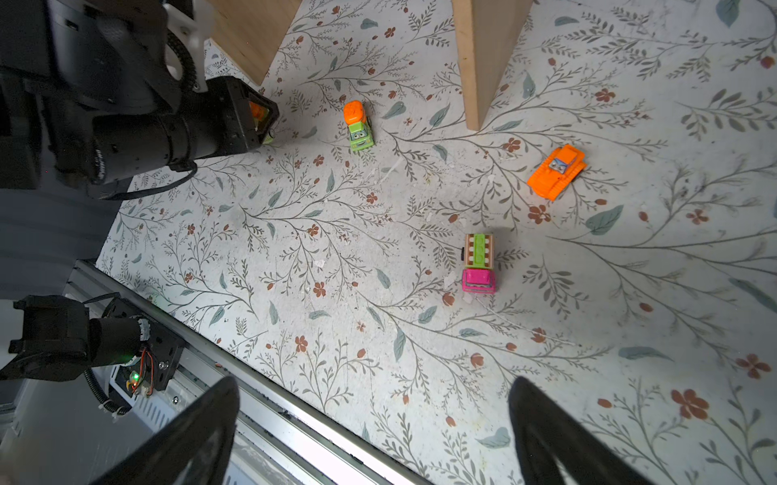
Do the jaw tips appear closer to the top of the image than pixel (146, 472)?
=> yes
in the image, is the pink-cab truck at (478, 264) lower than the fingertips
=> no
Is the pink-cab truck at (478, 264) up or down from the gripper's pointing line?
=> down
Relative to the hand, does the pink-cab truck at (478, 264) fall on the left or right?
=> right
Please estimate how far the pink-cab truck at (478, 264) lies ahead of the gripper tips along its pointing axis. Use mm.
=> 143 mm
